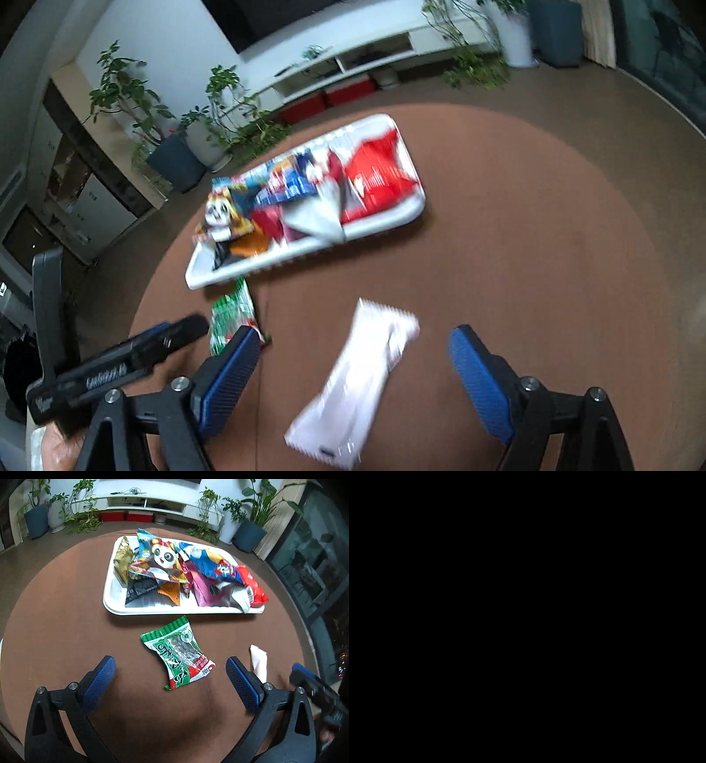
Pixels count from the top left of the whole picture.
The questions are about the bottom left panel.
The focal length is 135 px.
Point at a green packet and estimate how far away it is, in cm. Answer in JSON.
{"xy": [178, 653], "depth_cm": 15.6}
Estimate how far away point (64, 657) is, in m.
0.130
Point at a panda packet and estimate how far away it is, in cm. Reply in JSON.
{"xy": [161, 559], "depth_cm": 16.8}
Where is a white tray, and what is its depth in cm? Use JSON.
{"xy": [113, 601], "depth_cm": 16.5}
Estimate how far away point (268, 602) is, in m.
0.308
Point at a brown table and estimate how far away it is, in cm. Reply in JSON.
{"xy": [54, 621], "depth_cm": 15.0}
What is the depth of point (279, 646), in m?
0.230
